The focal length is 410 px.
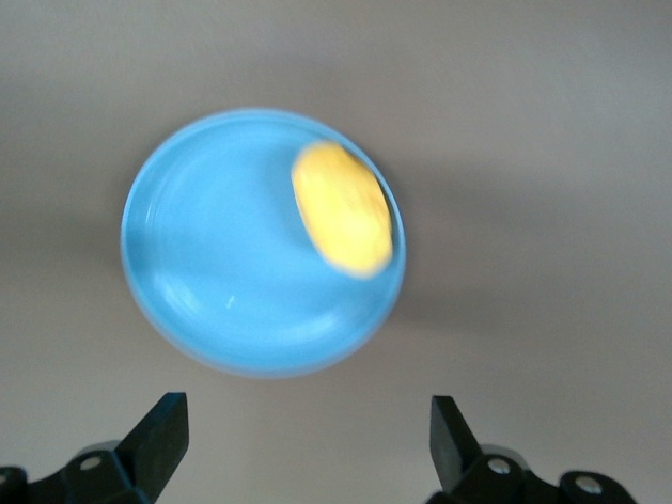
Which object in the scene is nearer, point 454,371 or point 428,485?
point 454,371

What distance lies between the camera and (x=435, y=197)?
1.001ft

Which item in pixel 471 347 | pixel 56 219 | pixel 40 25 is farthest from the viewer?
pixel 471 347

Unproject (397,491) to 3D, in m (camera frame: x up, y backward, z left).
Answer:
(-0.241, -0.412, -0.062)

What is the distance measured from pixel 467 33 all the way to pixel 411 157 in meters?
0.086

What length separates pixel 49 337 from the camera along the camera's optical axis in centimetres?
33.1

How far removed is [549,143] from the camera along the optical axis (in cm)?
29.5

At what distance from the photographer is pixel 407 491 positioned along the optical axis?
0.413 m

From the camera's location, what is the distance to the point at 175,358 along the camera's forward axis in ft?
1.126

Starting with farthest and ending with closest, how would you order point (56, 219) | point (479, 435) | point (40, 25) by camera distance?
1. point (479, 435)
2. point (56, 219)
3. point (40, 25)

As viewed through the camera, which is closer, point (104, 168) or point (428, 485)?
point (104, 168)

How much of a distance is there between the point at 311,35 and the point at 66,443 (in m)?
0.398

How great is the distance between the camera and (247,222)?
296 millimetres

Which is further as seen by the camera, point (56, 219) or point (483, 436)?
point (483, 436)

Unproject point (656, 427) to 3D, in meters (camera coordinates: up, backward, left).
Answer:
(-0.173, -0.399, -0.315)

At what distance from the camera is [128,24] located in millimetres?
256

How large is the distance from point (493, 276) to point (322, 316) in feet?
0.462

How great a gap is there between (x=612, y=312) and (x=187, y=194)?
357 mm

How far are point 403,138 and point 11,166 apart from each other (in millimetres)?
270

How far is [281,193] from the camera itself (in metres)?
0.289

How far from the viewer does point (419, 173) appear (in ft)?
0.978

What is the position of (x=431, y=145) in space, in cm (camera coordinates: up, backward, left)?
(7.5, -29.1, -6.7)

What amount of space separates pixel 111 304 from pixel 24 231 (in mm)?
80
